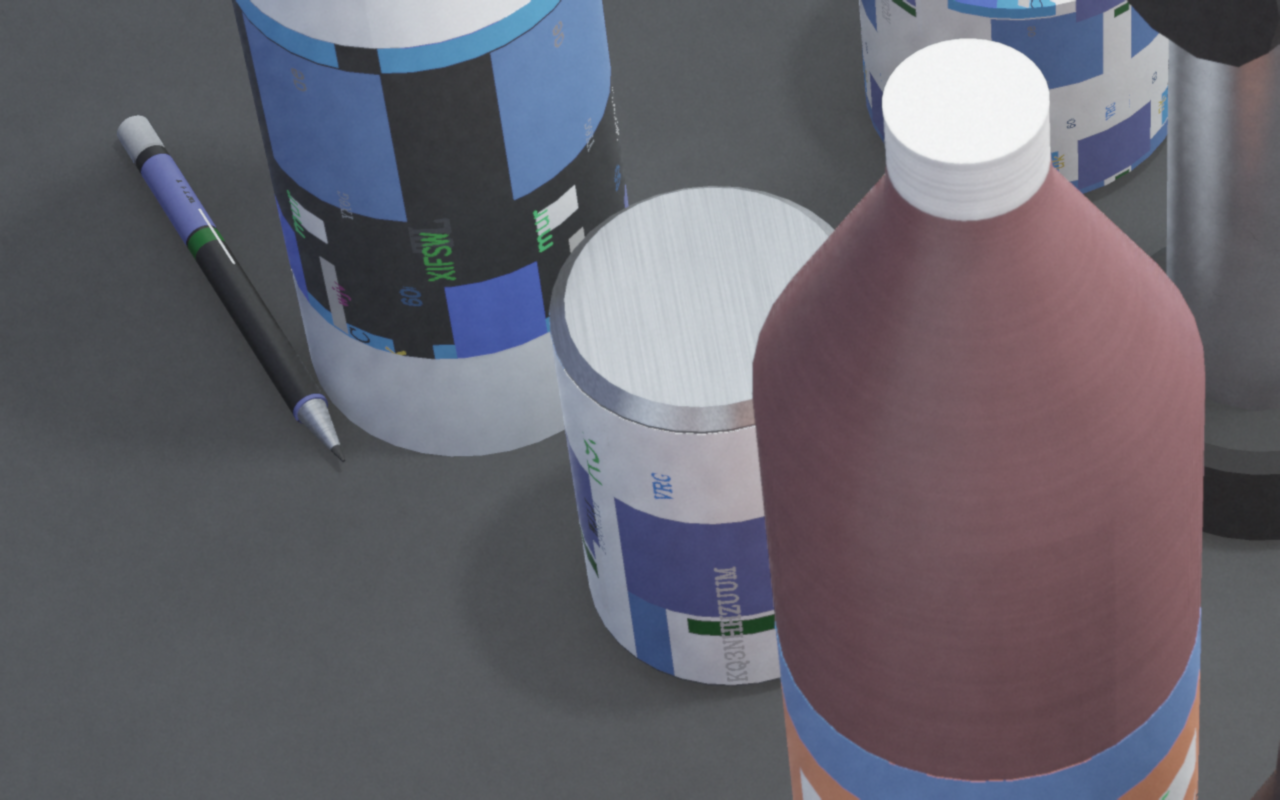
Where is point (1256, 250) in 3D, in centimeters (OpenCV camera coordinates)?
(14.5, -3.5, 109.2)

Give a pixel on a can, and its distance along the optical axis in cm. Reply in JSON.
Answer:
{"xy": [676, 421], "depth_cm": 106.0}

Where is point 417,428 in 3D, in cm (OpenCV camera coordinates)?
(-5.7, 0.7, 118.9)

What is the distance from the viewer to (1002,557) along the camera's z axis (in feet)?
2.87

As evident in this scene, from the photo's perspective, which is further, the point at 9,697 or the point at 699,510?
the point at 9,697

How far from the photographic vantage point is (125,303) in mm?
1237

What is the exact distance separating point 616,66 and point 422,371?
0.14 m

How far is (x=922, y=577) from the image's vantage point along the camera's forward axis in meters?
0.88

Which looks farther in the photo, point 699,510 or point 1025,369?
point 699,510

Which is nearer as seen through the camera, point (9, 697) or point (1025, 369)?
point (1025, 369)

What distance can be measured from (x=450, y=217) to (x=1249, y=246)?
0.629ft

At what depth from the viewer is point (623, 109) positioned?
1265 mm

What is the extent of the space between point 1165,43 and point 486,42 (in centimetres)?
21.3

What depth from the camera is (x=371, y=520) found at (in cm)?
118.5

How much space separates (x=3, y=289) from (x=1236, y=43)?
0.38 meters

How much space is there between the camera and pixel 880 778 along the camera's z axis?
0.95m

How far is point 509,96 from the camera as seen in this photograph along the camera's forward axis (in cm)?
109.7

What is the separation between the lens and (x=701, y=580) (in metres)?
1.10

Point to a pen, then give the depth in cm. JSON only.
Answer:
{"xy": [229, 280], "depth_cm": 122.7}
